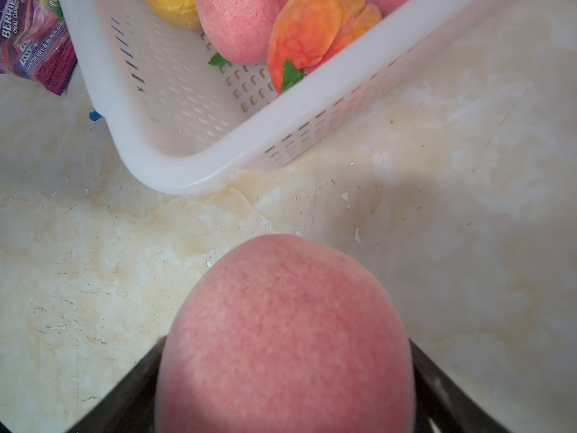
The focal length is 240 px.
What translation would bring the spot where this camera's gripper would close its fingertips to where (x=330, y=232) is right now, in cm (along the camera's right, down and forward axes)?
(3.4, -3.7, 8.4)

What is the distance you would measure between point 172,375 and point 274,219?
136 mm

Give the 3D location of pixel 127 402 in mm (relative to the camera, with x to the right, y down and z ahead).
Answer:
(-48, 51, 71)

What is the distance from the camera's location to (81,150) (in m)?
0.259

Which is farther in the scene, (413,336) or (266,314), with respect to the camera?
(413,336)

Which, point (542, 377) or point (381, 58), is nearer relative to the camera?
point (381, 58)

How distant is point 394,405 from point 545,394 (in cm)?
14.6

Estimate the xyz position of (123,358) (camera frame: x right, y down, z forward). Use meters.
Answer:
(-0.142, 0.113, 0.205)

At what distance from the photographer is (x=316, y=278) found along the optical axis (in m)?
0.068

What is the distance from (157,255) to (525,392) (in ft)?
0.874

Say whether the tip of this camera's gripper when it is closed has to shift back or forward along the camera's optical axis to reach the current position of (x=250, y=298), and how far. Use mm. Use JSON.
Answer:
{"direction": "back", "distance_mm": 32}

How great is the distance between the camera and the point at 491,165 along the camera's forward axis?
0.163 meters

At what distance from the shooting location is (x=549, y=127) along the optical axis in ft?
0.522

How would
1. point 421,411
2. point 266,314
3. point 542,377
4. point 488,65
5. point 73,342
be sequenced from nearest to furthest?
point 266,314 → point 421,411 → point 542,377 → point 488,65 → point 73,342

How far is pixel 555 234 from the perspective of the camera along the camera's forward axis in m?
0.150

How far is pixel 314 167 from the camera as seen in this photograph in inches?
7.55

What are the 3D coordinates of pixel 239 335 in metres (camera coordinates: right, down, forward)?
(-0.012, 0.028, 0.061)

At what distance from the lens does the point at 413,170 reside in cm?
17.4

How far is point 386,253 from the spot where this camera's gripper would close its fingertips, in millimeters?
104

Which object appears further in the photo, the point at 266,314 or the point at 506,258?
the point at 506,258

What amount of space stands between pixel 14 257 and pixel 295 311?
14.24 inches

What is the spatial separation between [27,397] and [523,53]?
0.486 m

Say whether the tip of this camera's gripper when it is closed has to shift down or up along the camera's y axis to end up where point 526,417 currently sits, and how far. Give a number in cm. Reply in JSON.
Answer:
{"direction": "down", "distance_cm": 5.4}

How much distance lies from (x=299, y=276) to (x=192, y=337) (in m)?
0.032

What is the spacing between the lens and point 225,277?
72mm

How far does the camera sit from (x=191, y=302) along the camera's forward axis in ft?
0.238

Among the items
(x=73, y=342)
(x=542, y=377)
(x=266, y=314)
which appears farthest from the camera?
(x=73, y=342)
